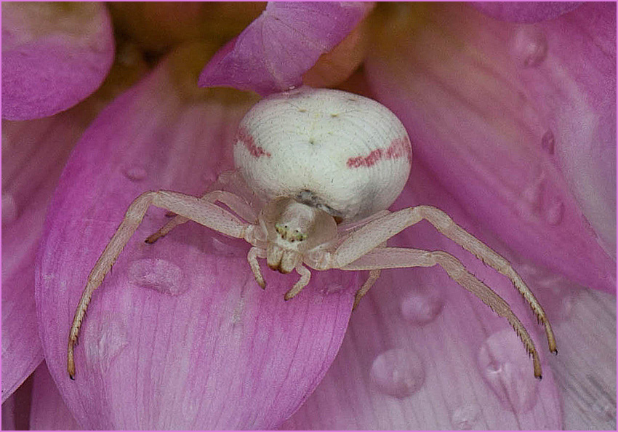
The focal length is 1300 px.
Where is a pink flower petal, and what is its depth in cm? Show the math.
Pixel: (175, 284)
Opposite edges: (117, 100), (222, 426)
Apparent size = √((222 − 117)² + (426 − 100)²) = 342 px
Real size ≈ 1.2 cm
Depth = focal length × real size / apparent size = 1300 × 1.2 / 342 = 4.6 cm
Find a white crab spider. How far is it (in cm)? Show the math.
Pixel: (321, 204)
Opposite edges: (139, 196), (510, 265)
Apparent size = √((510 − 139)² + (265 − 196)²) = 377 px
Real size ≈ 1.4 cm
Depth = focal length × real size / apparent size = 1300 × 1.4 / 377 = 4.8 cm
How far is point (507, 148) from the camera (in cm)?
4.8
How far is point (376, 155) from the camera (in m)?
0.048
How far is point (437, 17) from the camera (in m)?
0.051
